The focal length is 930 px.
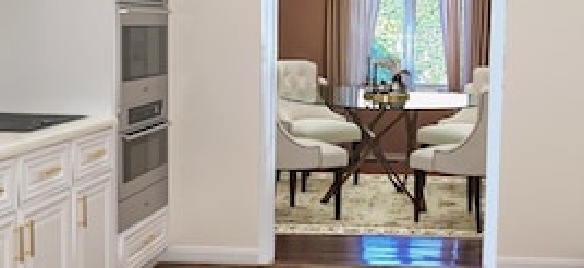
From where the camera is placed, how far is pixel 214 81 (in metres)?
5.07

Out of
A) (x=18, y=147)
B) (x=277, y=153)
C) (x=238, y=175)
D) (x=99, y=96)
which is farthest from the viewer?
(x=277, y=153)

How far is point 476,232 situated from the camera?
5.97 metres

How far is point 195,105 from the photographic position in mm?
5105

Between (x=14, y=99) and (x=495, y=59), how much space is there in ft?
7.71

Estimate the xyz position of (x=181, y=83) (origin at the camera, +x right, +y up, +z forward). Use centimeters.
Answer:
(-57, 27, 511)

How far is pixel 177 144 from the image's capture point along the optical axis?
514 cm

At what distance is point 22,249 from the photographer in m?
3.50

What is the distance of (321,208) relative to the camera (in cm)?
673

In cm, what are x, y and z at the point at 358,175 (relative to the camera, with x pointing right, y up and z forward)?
(56, -35, 787)

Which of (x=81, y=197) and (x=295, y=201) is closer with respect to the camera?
(x=81, y=197)

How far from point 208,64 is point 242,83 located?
0.21m

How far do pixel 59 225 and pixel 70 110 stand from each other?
27.6 inches

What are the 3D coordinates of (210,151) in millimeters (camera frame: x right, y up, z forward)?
(-426, -92, 5131)

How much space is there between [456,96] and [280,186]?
1621 millimetres

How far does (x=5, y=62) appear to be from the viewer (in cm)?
435

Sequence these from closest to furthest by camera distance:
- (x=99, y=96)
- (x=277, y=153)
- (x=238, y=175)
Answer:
(x=99, y=96)
(x=238, y=175)
(x=277, y=153)

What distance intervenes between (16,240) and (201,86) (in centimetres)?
181

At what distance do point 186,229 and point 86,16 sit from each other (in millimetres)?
1446

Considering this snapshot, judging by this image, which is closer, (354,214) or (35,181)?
(35,181)

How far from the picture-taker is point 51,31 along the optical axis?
4.30m

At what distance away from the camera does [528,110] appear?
15.7 feet

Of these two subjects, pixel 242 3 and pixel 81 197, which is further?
pixel 242 3
